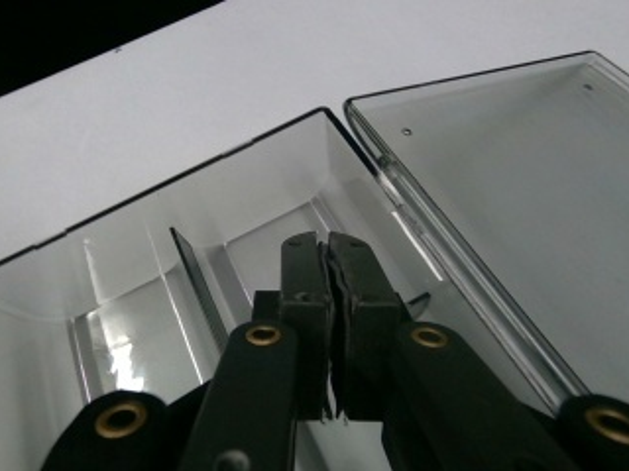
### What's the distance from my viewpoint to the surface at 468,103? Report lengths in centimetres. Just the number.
17.7

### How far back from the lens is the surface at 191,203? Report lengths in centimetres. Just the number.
13.7

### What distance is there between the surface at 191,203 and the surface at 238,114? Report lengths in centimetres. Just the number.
7.7

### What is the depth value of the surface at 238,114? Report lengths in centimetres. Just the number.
19.8

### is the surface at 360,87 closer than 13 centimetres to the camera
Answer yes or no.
no

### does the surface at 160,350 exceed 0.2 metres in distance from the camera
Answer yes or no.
no

